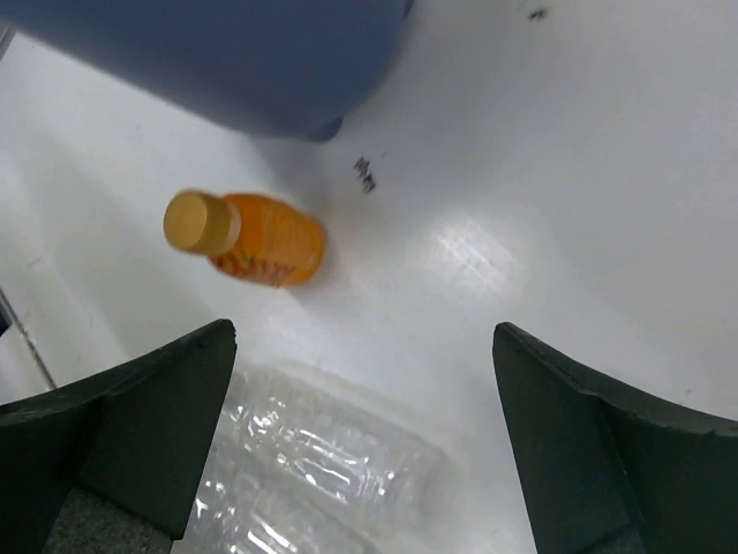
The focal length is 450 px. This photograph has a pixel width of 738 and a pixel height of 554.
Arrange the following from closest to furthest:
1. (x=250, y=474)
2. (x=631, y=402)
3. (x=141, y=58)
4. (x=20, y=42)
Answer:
(x=631, y=402) → (x=141, y=58) → (x=250, y=474) → (x=20, y=42)

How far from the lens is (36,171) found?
53.6 cm

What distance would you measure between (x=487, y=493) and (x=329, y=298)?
0.591 ft

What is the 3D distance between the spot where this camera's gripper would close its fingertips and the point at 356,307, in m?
0.203

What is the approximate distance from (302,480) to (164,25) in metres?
0.317

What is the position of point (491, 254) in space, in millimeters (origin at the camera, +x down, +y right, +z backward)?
(-13, 78, -315)

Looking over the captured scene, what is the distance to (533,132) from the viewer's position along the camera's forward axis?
31.2 cm

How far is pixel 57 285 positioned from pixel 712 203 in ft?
1.990

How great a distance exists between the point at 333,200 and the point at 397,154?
6.3 centimetres

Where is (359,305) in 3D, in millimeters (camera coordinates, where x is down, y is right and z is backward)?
(24, -16, -351)

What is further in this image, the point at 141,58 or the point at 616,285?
the point at 616,285

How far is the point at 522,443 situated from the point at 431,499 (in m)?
0.227

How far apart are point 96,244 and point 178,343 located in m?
0.440

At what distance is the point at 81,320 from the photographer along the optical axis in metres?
0.477

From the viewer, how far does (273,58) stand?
0.260 m

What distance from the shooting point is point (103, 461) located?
0.080 meters

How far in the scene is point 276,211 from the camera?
1.031 feet

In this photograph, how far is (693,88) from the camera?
276mm

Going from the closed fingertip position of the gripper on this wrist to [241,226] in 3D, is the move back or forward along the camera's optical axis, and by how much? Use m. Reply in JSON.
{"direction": "forward", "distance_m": 0.141}

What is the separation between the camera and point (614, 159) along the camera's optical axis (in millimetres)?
290

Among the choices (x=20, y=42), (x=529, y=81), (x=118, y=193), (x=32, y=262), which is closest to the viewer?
(x=529, y=81)

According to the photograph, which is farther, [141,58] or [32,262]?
[32,262]

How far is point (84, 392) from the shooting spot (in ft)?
0.281

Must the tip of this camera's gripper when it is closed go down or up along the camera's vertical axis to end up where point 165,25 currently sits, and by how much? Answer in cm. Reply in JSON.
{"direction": "up", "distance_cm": 13.7}

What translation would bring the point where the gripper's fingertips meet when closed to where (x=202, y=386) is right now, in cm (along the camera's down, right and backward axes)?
(1.2, -4.3, 2.5)

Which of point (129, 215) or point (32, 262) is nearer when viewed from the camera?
point (129, 215)

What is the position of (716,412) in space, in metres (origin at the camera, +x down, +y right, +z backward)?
(0.079, 0.193, -0.255)
